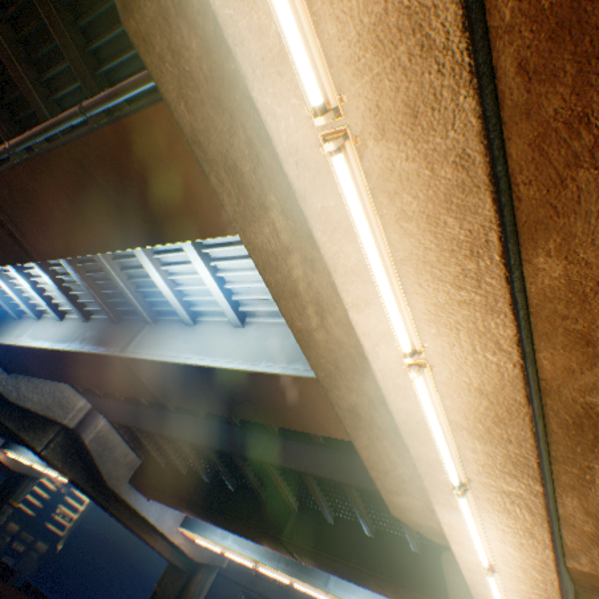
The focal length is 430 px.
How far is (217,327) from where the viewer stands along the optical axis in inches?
431

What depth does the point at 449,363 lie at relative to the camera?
4259mm

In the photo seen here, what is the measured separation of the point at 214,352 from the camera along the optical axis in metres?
10.1

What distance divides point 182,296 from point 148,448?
14918 millimetres

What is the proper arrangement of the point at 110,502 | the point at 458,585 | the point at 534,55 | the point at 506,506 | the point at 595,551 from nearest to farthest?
the point at 534,55
the point at 506,506
the point at 595,551
the point at 458,585
the point at 110,502

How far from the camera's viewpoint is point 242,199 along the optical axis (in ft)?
15.5

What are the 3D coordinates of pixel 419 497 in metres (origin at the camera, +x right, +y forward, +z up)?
(2.15, 7.99, -3.57)

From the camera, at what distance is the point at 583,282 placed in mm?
3792

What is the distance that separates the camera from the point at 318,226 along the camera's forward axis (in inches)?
147

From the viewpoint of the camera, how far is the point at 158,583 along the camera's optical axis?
29.5m

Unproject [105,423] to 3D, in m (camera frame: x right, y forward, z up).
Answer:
(-10.37, 22.46, -6.54)

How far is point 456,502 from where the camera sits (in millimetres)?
6172

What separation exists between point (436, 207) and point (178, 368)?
8.89 metres

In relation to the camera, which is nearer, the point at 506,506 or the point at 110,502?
the point at 506,506

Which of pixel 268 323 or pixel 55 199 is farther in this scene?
pixel 268 323

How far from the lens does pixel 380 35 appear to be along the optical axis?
2515 millimetres

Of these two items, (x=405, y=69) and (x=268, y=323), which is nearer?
(x=405, y=69)

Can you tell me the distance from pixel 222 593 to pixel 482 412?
43.0m

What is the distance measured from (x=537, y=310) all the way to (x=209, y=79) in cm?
380

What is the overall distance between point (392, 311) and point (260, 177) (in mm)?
1935

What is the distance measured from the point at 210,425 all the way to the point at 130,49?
16164 mm

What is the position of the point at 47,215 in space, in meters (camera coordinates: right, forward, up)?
(-5.12, 8.31, 1.70)

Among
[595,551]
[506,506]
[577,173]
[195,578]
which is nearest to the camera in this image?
[577,173]
